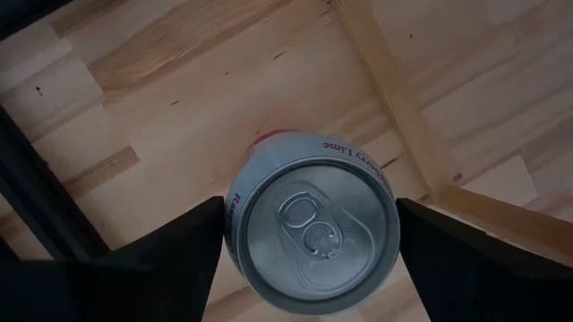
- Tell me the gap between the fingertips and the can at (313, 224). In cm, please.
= 1.6
